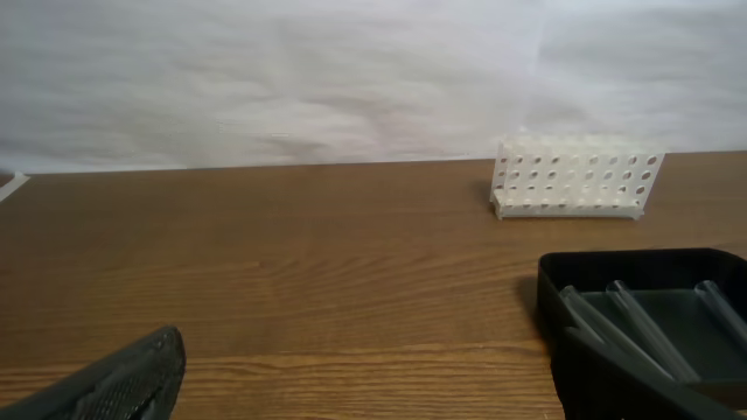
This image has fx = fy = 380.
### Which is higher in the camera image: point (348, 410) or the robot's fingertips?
The robot's fingertips are higher in the camera image.

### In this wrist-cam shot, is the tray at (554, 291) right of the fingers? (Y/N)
Y

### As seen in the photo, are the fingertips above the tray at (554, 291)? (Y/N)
N.

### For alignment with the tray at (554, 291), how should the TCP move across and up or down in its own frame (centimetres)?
Go 14.5 centimetres to the right and 12.5 centimetres down.

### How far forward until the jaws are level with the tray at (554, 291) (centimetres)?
18.9 centimetres from the fingertips.

